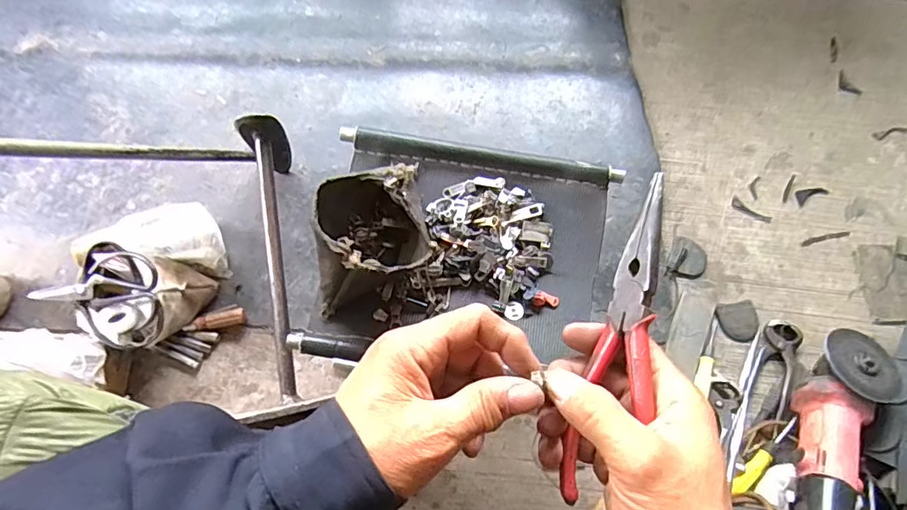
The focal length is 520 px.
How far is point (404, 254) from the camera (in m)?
0.437
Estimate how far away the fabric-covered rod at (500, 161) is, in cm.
52.7
